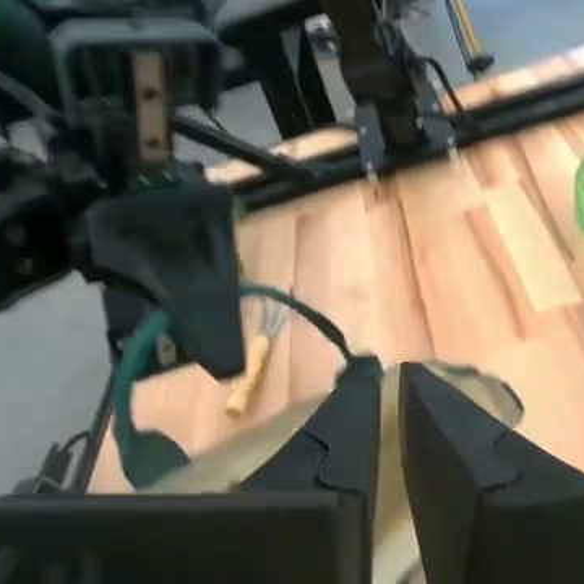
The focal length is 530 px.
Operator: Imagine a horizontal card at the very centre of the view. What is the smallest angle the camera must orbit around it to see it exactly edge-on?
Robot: 38 degrees
